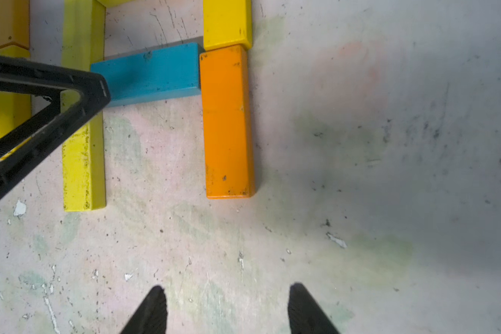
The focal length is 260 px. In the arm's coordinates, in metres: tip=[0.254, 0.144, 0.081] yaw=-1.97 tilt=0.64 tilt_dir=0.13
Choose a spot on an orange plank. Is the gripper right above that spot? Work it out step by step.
Orange plank: pixel (225, 122)
Spot straight below the gripper: (262, 244)
Error right in the picture ≈ -0.020 m
Error up in the picture ≈ 0.071 m
Picture right, in the arm's axes = (cos(yaw), sin(yaw)) = (cos(-1.97), sin(-1.97)) = (-0.389, -0.921)
Picture up, in the arm's axes = (-sin(yaw), cos(yaw)) = (0.921, -0.389)
Move = error right · picture right + error up · picture up = -0.020 · (-0.389, -0.921) + 0.071 · (0.921, -0.389) = (0.073, -0.009) m
Target = tip + move = (0.254, 0.144) + (0.073, -0.009) = (0.327, 0.135) m
Length of the move = √(0.073² + (-0.009)²) = 0.074 m
Lined up (within 0.02 m)? 0.074 ≥ 0.02, so no
